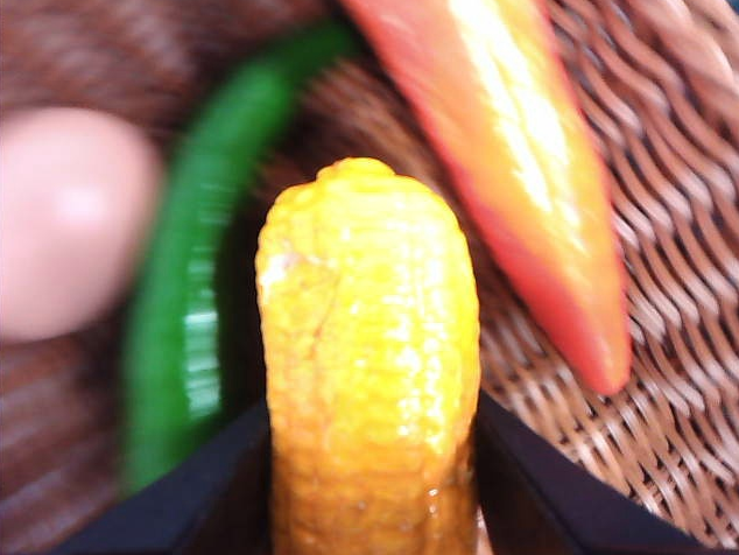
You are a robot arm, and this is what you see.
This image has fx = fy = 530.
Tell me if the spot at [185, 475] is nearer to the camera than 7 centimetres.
No
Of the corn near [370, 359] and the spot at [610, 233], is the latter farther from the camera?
Yes
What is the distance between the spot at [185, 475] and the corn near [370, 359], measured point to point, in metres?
Around 0.034 metres
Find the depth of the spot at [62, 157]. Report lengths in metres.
Around 0.127 metres
